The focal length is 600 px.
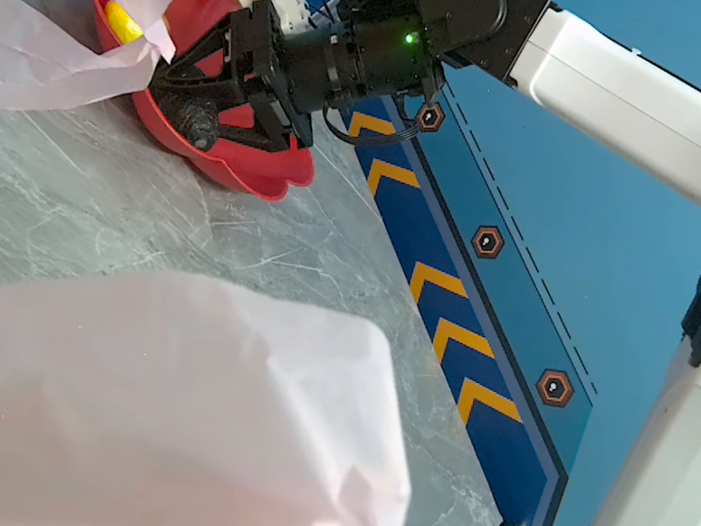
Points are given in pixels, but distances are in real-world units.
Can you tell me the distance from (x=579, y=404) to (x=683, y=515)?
403mm

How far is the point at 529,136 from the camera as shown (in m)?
0.818

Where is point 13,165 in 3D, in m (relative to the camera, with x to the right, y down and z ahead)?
(-0.198, -0.055, 0.362)

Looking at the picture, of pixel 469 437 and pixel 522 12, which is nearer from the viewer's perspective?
pixel 522 12

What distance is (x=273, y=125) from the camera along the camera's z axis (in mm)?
454

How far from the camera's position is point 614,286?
759mm

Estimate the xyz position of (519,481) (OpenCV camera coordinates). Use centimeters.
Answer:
(21.4, 25.4, 78.0)

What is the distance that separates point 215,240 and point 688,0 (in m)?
0.647

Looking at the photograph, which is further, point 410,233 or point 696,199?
point 410,233

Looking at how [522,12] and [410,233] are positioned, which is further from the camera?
[410,233]

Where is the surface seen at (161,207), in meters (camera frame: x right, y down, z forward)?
(-0.141, -0.040, 0.456)

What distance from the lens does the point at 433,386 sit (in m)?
0.737

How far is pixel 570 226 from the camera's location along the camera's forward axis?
2.587 feet

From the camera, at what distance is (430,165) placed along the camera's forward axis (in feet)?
2.892

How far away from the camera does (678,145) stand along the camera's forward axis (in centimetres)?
35.4

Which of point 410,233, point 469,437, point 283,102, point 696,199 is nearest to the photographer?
point 696,199

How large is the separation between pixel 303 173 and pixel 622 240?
0.434 meters

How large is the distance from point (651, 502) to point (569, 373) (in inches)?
15.91

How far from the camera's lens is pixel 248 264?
517 millimetres

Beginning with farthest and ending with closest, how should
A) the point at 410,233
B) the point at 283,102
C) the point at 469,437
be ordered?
the point at 410,233 → the point at 469,437 → the point at 283,102

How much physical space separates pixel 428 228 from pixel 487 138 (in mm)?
147

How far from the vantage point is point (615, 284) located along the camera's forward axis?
758mm

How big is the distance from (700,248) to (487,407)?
32.3cm
